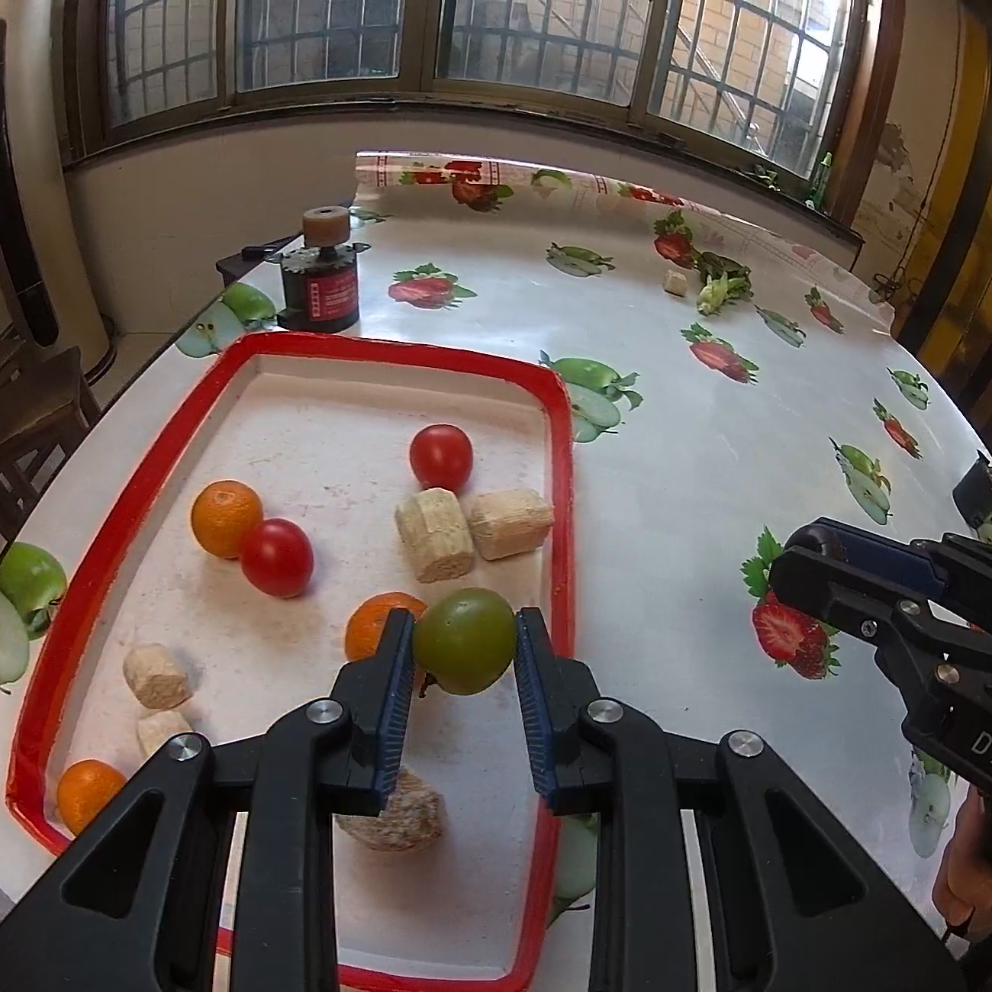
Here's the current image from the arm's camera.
I'd like the distance from the camera to the round green fruit seen at 467,635. In metres, please. Answer in a sentence.
It's 0.108 m away.
To pick up the round green fruit seen at 467,635, how wide is it across (metres)? Tell me briefly.
The round green fruit seen at 467,635: about 0.026 m.
How far back from the lens is the red-rimmed tray (metres)? Tell me briefly.
Somewhere near 0.207 m.
